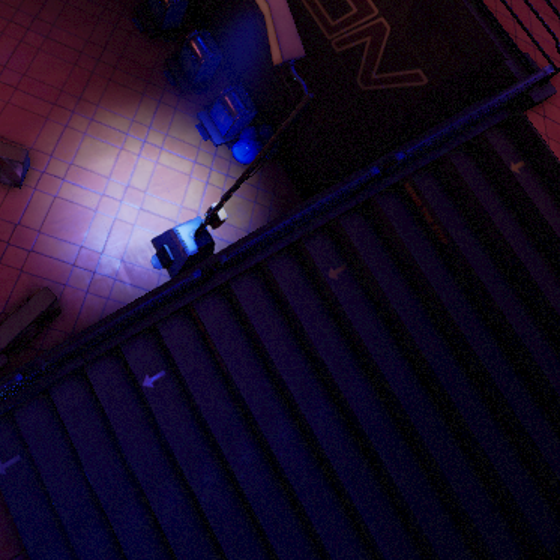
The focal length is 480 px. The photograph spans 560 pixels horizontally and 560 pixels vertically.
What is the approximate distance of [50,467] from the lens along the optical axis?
8.07 meters

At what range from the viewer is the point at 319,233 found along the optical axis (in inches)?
327

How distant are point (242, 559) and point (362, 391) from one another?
10.5 feet

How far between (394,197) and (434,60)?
287 cm

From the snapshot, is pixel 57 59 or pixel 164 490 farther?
pixel 57 59

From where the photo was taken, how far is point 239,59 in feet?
41.5

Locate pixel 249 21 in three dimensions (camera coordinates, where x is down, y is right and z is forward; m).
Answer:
(-6.74, -0.79, 11.73)

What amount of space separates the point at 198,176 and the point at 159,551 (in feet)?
25.1

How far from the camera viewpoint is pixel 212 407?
8120mm

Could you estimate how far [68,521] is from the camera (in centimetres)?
801

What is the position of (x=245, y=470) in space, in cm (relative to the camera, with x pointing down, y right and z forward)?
(298, -60, 810)

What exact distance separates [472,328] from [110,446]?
6.26 metres

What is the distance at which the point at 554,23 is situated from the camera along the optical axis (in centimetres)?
987

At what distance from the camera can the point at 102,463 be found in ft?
26.7

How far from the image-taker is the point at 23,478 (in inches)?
321

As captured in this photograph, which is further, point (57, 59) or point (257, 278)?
point (57, 59)

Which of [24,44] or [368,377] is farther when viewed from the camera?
[24,44]

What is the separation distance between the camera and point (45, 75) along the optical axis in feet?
34.0

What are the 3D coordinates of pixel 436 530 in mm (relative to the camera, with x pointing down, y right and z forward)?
(3713, 2299, 8114)

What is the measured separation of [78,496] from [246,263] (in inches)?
187

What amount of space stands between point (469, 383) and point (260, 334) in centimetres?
342
